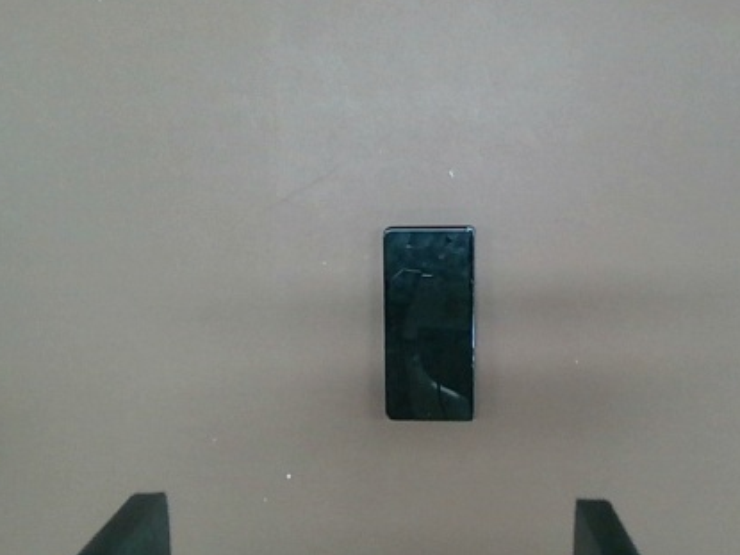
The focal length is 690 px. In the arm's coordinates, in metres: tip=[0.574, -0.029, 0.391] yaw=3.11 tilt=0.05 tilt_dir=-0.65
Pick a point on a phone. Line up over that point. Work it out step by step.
Phone: pixel (428, 261)
Spot straight below the gripper: (423, 295)
Gap right in the picture ≈ 0.004 m
Gap up in the picture ≈ 0.027 m
Picture right, in the arm's axes = (cos(yaw), sin(yaw)) = (cos(3.11), sin(3.11)) = (-1.000, 0.032)
Picture up, in the arm's axes = (-sin(yaw), cos(yaw)) = (-0.032, -1.000)
Move = gap right × picture right + gap up × picture up = 0.004 × (-1.000, 0.032) + 0.027 × (-0.032, -1.000) = (-0.005, -0.027) m
New position = tip + move = (0.574, -0.029) + (-0.005, -0.027) = (0.569, -0.056) m
Length of the move = √((-0.005)² + (-0.027)²) = 0.027 m
Lined up before moving (within 0.02 m)? 0.027 ≥ 0.02, so no
